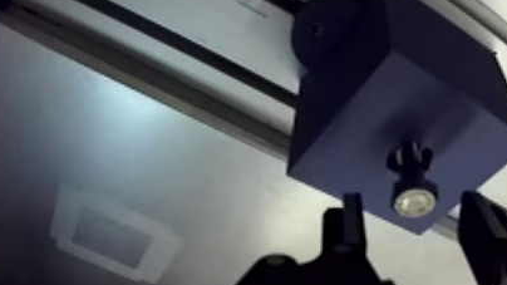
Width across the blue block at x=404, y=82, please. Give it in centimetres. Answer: 10.9 cm
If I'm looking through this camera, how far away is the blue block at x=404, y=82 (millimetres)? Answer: 169 mm
